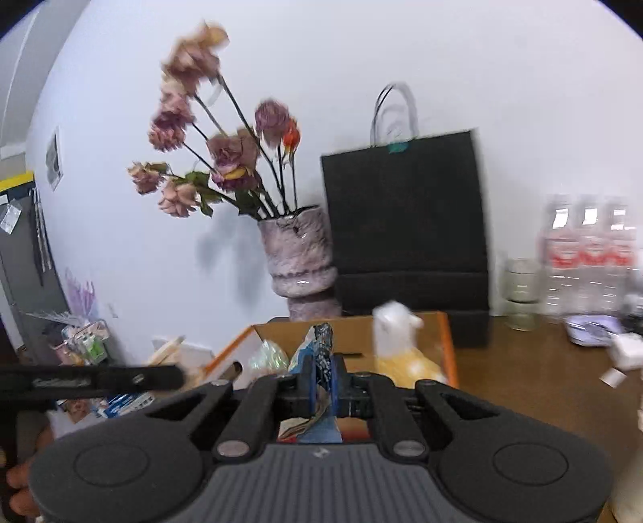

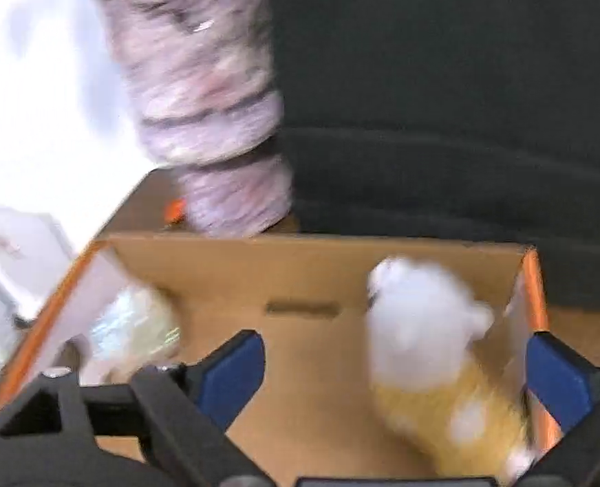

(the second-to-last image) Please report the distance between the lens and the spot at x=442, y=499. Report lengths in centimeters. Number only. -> 4.0
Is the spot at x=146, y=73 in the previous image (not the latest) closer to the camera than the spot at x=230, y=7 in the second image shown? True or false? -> false
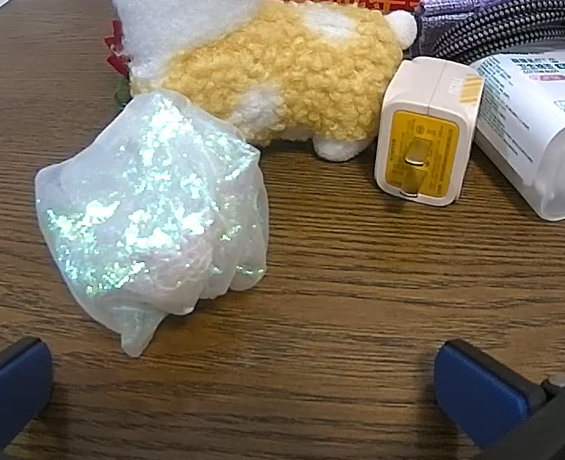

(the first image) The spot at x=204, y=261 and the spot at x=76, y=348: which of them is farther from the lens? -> spot at x=76, y=348
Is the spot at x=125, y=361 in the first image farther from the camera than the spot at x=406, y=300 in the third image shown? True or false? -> true
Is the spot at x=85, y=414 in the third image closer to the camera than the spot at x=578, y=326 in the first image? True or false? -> true
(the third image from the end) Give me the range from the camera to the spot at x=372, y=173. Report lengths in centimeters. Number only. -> 41.7
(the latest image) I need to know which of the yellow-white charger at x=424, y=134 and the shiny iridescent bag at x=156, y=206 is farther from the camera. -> yellow-white charger
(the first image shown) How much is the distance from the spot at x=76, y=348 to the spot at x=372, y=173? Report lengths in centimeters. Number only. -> 173.3
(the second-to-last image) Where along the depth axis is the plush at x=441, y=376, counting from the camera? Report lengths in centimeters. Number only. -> 25.2
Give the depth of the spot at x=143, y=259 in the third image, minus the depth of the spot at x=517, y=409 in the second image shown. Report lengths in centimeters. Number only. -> -11.6
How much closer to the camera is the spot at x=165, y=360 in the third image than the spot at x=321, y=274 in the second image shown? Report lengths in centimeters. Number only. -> 19.3
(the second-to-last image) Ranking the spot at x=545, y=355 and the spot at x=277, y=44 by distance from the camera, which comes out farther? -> spot at x=277, y=44
